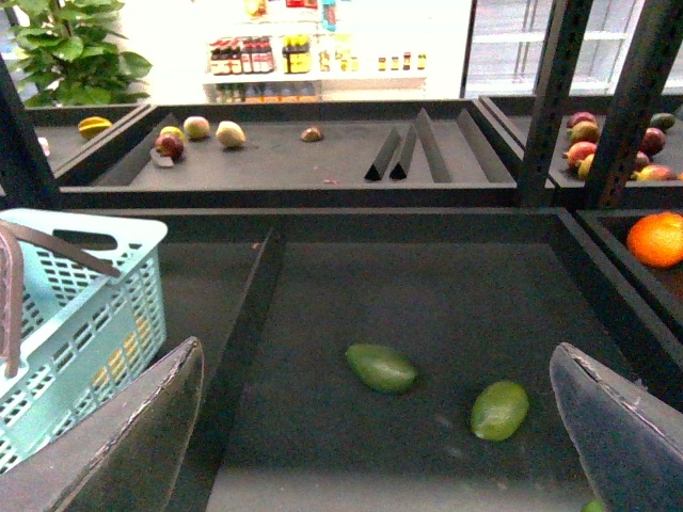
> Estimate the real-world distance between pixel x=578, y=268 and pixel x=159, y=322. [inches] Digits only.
27.8
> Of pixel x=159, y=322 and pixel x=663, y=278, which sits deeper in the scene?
pixel x=663, y=278
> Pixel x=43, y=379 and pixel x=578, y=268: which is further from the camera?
pixel x=578, y=268
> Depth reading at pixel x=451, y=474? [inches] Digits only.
19.0
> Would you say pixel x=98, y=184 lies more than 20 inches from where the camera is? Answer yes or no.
Yes.
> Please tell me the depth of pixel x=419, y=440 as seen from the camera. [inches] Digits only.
20.3
